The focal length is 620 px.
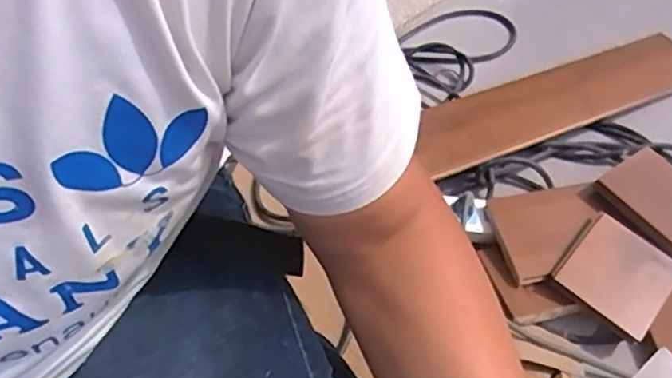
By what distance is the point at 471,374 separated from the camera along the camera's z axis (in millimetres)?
350

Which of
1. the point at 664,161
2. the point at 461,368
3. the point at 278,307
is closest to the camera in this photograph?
the point at 461,368

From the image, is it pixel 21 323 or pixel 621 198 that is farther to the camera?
pixel 621 198

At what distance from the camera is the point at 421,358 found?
36.3 cm

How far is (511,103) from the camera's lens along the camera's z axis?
37.17 inches

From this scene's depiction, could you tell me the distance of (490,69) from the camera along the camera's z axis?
1119 millimetres

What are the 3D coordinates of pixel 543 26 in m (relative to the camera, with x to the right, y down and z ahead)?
(0.403, -0.314, 1.177)

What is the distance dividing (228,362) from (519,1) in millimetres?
1096

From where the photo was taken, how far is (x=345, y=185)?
1.084 ft

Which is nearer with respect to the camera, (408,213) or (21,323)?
(21,323)

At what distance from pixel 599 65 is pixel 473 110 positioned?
30.3 centimetres

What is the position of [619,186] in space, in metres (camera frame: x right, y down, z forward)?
(0.386, -0.003, 0.819)

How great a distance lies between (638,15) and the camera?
3.883 feet

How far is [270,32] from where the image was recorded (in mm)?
253

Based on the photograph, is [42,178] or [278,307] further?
[278,307]

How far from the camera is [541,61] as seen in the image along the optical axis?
1101 mm

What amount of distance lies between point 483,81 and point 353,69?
2.893ft

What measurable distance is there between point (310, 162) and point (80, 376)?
0.205 meters

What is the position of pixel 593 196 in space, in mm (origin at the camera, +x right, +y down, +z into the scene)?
(348, 11, 815)

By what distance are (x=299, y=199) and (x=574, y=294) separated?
50.5 centimetres

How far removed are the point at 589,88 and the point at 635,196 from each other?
0.820ft

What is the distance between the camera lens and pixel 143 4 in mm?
224

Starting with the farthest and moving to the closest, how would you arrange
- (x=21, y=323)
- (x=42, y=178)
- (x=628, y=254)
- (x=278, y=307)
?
(x=628, y=254) → (x=278, y=307) → (x=21, y=323) → (x=42, y=178)
